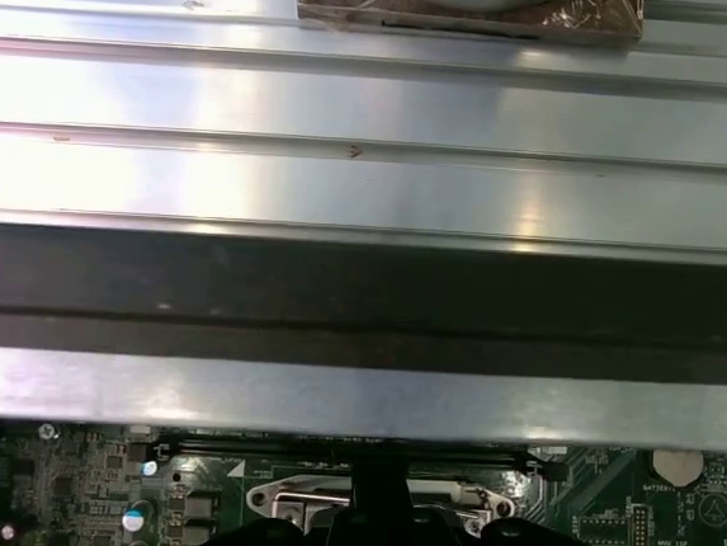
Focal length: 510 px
Query: Report the depth value at the spot at pixel <296, 9>.
(A) 24 cm
(B) 13 cm
Result: (A) 24 cm
Query: Checking: how far is the spot at pixel <368, 84> from my camera right now?
(A) 44 cm
(B) 24 cm
Result: (B) 24 cm
Query: Which is closer to the camera if you compare the spot at pixel <600, 81> and the spot at pixel <145, 523>?
(A) the spot at pixel <600, 81>
(B) the spot at pixel <145, 523>
Result: (B) the spot at pixel <145, 523>
Query: Am I right that the spot at pixel <166, 45> is closer to the camera than the spot at pixel <723, 489>, or not?
(A) Yes
(B) No
Result: (B) No
Query: What distance is the spot at pixel <461, 90> from the camera at?
(A) 24 cm
(B) 13 cm
Result: (A) 24 cm
